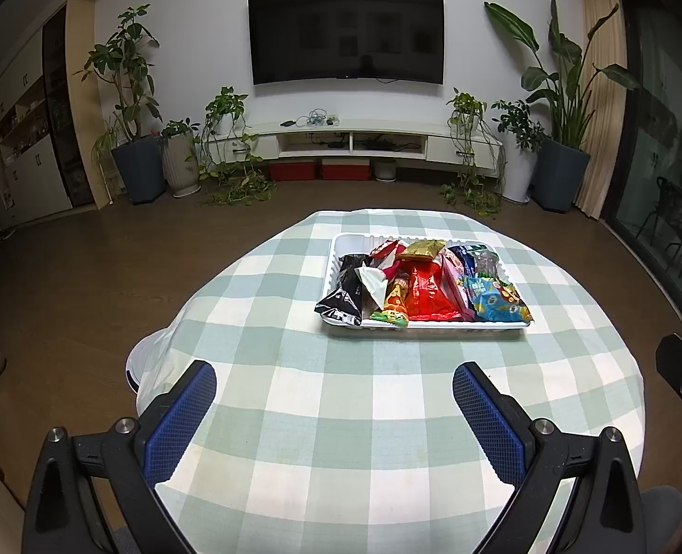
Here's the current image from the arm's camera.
Give the pixel coordinates of a white tray. Answer: (436, 327)
What's the range from the camera to the spot at pixel (122, 309) in centimeters? Number only. Answer: 102.4
What's the depth to the spot at pixel (212, 107) in centimeters? Number only. Answer: 159.2
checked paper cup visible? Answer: No.
If you measured from the camera, would the spot at pixel (312, 142) or the red packet at (429, 293) be closer? Answer: red packet at (429, 293)
Point to a black packet, then give the depth in centimeters. Answer: (345, 293), 33.5 cm
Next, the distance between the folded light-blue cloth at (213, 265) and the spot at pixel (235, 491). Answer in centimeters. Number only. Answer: Not in this picture.
